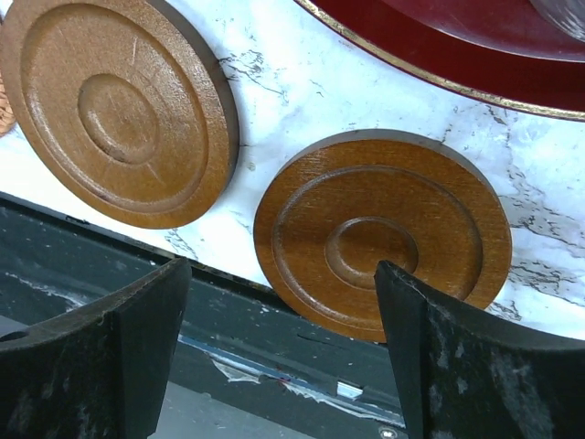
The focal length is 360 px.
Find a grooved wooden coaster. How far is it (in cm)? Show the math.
Pixel: (362, 198)
Edge pixels: (263, 270), (494, 193)
Apparent span = sqrt((494 - 263)^2 + (270 - 193)^2) = 243 px
Actual span ≈ 10.6 cm
Depth = focal length * actual span / apparent span = 360 * 10.6 / 243 = 15.7 cm
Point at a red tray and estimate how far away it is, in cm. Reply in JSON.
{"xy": [494, 52], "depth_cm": 10.9}
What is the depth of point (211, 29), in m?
0.13
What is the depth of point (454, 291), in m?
0.16
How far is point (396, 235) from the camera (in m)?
0.15
